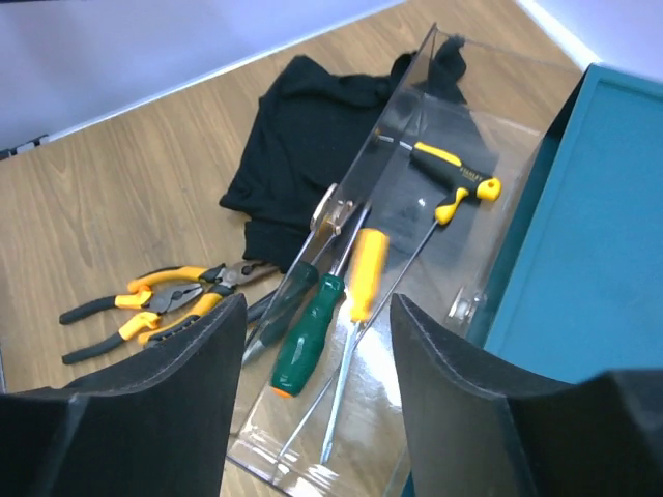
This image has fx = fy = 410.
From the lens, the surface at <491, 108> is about 35 cm away.
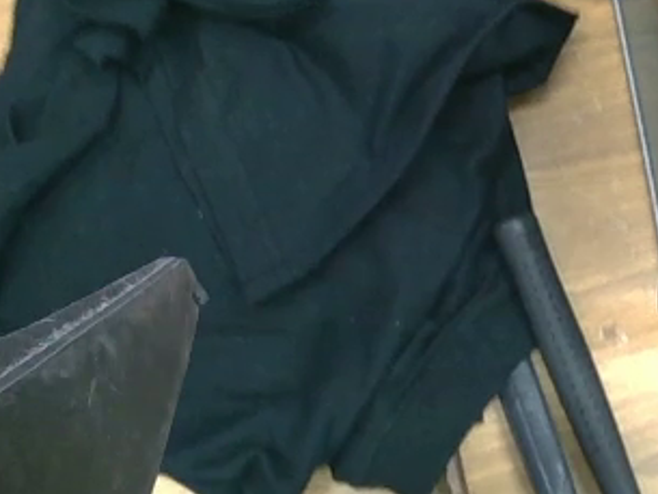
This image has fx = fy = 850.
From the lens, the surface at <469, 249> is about 36 cm away.
